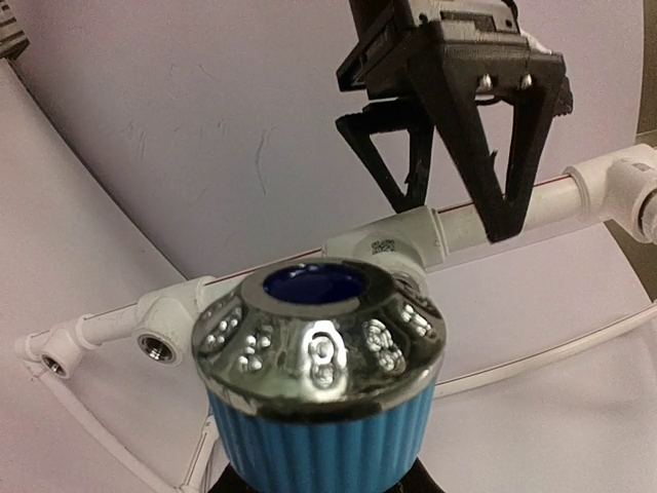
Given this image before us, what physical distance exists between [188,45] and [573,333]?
0.778m

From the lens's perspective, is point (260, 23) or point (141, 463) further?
point (141, 463)

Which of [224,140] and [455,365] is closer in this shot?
[224,140]

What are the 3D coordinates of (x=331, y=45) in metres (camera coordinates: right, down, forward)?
(0.013, -0.263, 0.412)

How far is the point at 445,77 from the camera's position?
0.104 metres

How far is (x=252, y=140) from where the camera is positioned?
51.4 centimetres

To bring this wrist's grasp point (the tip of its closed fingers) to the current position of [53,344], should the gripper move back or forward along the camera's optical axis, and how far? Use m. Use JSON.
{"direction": "forward", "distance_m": 0.158}

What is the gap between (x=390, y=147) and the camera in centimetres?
49.0

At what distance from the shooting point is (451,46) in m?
0.098

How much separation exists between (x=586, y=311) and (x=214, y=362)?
0.711 meters

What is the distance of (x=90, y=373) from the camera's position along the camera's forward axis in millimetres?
414

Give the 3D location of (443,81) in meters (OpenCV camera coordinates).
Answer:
(0.041, -0.055, 0.105)

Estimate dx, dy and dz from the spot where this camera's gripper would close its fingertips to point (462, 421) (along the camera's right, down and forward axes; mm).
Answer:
(233, 240, 416)

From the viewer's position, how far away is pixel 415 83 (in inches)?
4.39

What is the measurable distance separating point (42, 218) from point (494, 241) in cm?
54.2

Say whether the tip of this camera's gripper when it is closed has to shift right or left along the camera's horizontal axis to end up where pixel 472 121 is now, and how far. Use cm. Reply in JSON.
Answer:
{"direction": "right", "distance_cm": 5.1}

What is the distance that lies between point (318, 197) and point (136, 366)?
41.8 centimetres

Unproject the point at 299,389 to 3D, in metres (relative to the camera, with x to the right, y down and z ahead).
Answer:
(-0.003, 0.021, 0.049)

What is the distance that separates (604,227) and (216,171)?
811mm

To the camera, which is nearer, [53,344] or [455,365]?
[53,344]

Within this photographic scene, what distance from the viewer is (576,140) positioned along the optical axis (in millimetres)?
489

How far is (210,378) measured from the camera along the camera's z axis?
0.055 m

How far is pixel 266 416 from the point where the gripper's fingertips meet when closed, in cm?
5.2

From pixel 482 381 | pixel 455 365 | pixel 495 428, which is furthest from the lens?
pixel 455 365

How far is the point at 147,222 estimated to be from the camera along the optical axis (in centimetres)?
62.6

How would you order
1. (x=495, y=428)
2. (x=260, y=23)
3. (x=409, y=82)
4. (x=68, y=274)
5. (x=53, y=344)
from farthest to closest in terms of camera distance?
(x=495, y=428) > (x=68, y=274) > (x=260, y=23) > (x=53, y=344) > (x=409, y=82)

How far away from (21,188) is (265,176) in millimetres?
383
